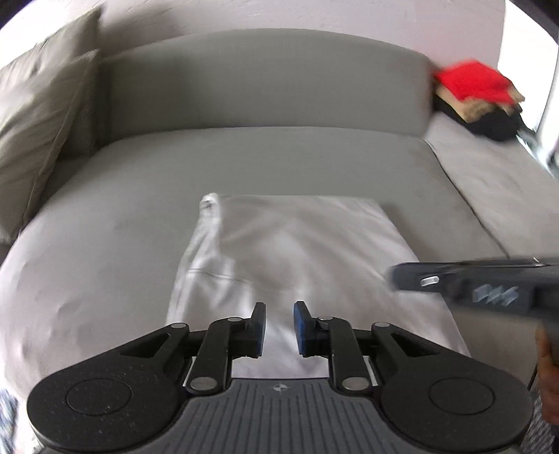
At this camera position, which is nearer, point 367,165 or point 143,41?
point 367,165

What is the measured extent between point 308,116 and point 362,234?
1.292 feet

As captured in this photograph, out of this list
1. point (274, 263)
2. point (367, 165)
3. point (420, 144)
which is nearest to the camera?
point (274, 263)

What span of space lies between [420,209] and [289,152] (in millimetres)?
208

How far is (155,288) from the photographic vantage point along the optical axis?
0.626ft

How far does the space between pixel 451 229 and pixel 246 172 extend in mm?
268

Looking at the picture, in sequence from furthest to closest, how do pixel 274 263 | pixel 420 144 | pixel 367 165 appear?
1. pixel 420 144
2. pixel 367 165
3. pixel 274 263

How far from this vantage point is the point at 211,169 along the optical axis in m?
0.35

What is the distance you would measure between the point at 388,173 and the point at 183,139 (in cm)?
36.9

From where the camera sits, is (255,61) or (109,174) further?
(255,61)

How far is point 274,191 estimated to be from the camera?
301 millimetres

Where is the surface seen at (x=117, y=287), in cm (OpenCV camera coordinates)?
(-14.3, 4.0, 19.2)

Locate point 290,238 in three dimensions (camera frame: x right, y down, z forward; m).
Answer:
(0.007, -0.003, 0.229)

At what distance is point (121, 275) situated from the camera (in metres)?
0.20

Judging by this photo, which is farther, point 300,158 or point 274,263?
point 300,158

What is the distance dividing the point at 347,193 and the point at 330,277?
0.454 ft

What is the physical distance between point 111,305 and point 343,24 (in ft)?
2.57

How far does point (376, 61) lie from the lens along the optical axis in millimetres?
467

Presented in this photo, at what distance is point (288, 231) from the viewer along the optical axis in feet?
0.77

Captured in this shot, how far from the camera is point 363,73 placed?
18.93 inches

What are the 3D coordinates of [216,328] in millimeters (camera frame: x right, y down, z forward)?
(-25, 33, 92)

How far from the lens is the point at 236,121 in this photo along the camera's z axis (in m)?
0.53

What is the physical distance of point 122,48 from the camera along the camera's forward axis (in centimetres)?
50.7
